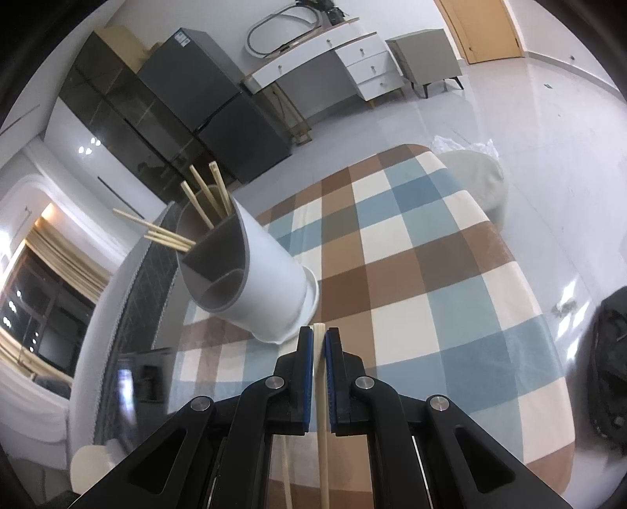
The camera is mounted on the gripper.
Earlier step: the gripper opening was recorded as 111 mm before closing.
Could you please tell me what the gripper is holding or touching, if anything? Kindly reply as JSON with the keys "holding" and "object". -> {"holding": true, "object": "thin light-coloured wooden stick, like a chopstick"}
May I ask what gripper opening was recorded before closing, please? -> 111 mm
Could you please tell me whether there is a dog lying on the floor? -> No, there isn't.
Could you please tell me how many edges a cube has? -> A cube has 12 edges.
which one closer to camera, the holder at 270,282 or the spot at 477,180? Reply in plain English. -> Of the spot at 477,180 and the holder at 270,282, the one nearer the lens is the holder.
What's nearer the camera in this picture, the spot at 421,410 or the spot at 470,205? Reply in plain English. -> Of the spot at 421,410 and the spot at 470,205, nearest the camera position is the spot at 421,410.
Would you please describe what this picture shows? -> A black gripper works over a table with a checked cloth and a pale container of thin sticks, in a room with a shiny floor, a dark fridge and a white dressing table.
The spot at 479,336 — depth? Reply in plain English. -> Seen from the camera, the spot at 479,336 lies at a depth of 17.8 cm.
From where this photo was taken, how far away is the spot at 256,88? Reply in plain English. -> The spot at 256,88 lies at roughly 128.3 cm from the camera.
